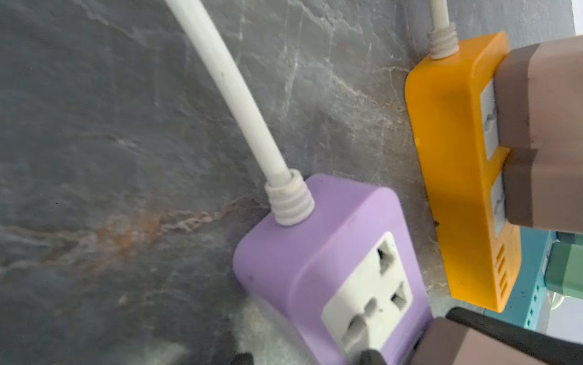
[request] How far away does pixel column 189, row 138 sit from the point where this was shot?
A. 5.2 in
B. 3.3 in
[reply] B
[request] Of pixel column 30, row 26 and pixel column 343, row 325, which one is farther from the camera?
A. pixel column 30, row 26
B. pixel column 343, row 325
[reply] B
[request] Quick one: pixel column 14, row 287 or pixel column 365, row 302, which is farther out from the camera?
A. pixel column 365, row 302
B. pixel column 14, row 287
[reply] A
[request] Next: pixel column 103, row 347 or pixel column 400, row 301, which is closer to the camera?
A. pixel column 103, row 347
B. pixel column 400, row 301
[reply] A
[request] distance pixel column 103, row 347 and pixel column 400, row 301
A. 2.4 in
B. 3.6 in
[reply] B
